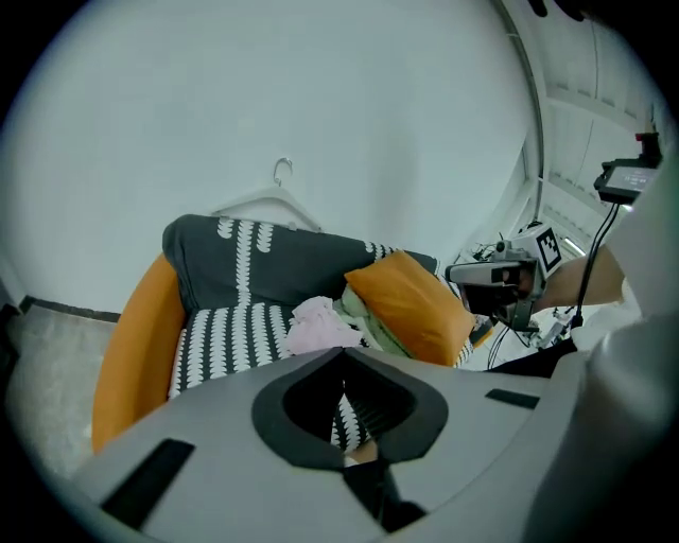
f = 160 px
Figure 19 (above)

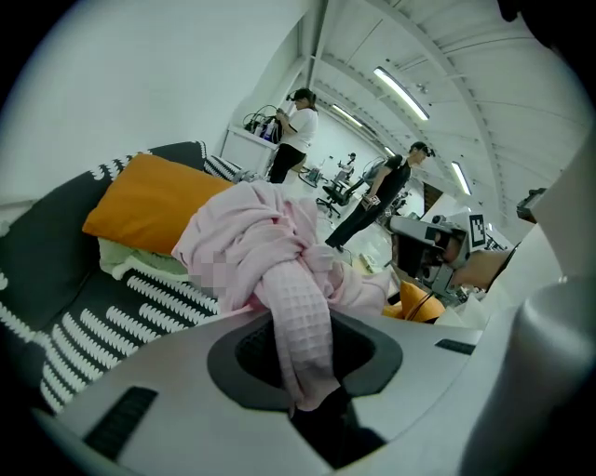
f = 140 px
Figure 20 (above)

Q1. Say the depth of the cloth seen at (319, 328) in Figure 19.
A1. Approx. 492 mm.

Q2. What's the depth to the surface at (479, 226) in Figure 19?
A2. Approx. 1177 mm.

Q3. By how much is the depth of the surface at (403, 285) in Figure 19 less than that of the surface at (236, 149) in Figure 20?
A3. 550 mm.

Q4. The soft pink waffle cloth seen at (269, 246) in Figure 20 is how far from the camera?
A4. Approx. 102 mm.

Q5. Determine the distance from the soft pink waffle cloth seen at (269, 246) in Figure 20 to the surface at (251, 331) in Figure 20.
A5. Approx. 57 mm.

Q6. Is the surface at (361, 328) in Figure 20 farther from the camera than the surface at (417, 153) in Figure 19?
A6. No.

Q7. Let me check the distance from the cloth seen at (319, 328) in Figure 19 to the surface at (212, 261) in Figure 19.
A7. Approx. 391 mm.

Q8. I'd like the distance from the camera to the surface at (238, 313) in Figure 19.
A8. Approx. 499 mm.

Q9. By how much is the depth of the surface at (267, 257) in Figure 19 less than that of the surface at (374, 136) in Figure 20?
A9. 3058 mm.

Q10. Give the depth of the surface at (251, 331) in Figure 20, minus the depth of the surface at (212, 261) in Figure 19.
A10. -341 mm.

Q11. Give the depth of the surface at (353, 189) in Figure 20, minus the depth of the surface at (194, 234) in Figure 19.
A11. 1919 mm.

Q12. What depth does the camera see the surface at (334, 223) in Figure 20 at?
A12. Approx. 2614 mm.

